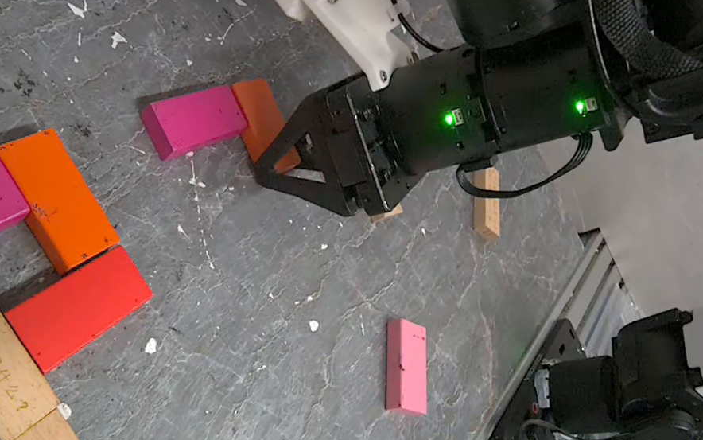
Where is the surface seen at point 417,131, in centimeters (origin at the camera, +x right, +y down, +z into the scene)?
(3.4, -4.3, 28.5)

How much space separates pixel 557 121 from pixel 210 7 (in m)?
0.237

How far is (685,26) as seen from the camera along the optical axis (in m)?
0.206

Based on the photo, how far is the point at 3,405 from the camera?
0.658 feet

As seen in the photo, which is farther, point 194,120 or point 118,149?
point 194,120

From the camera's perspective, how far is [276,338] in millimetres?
319

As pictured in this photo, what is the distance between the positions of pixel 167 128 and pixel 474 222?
32.3 centimetres

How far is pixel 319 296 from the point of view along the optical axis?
1.161ft

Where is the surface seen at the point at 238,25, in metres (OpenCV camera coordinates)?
(-0.080, -0.127, 0.378)

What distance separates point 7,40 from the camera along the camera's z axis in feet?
0.851

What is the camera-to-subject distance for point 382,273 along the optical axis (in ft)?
1.335

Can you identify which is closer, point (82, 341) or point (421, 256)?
point (82, 341)

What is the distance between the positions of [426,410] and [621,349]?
190mm

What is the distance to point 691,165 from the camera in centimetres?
66.6

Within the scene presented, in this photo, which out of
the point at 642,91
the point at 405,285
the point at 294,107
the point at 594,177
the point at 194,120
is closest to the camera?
the point at 642,91

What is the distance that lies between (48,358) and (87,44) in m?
0.162

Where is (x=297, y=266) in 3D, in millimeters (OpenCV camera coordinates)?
(-36, 29, 349)

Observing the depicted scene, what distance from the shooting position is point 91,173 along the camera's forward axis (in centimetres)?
26.9

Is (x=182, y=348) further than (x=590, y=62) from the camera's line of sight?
Yes

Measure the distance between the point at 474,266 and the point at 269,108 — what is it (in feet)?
0.813

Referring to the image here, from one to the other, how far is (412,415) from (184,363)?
0.182m

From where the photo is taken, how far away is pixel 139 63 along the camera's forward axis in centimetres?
30.9

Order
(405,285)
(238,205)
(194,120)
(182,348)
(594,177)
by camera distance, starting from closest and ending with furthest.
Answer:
(182,348)
(194,120)
(238,205)
(405,285)
(594,177)
